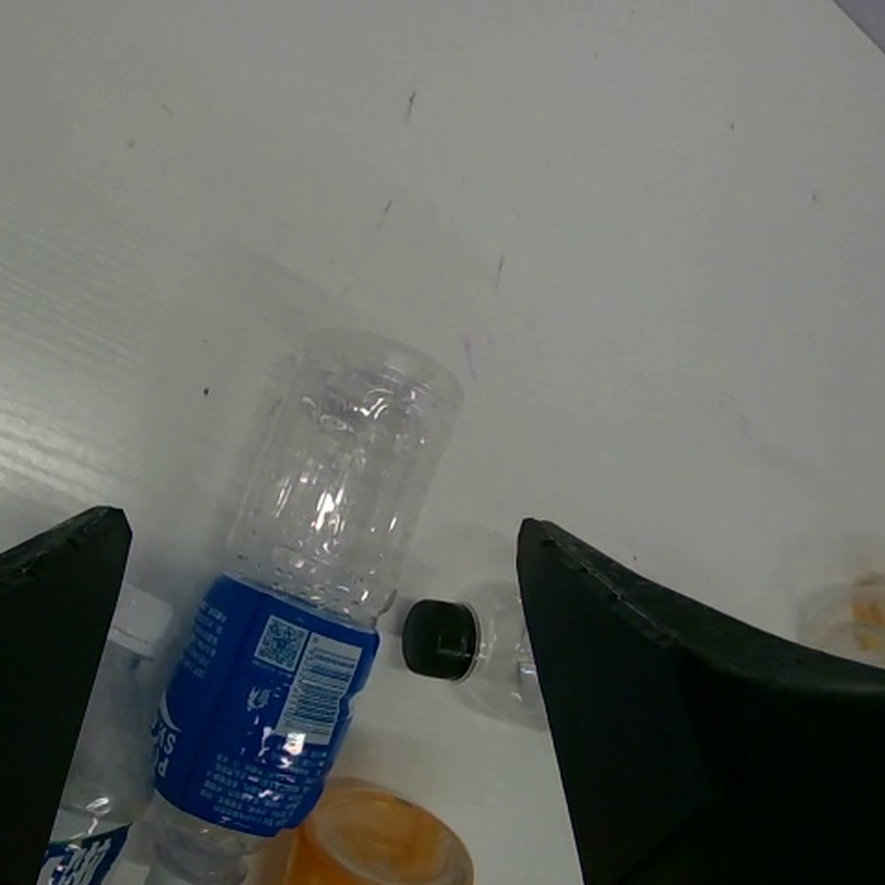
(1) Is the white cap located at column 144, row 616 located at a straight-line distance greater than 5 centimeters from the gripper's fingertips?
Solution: Yes.
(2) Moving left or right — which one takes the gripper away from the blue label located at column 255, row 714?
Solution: Right.
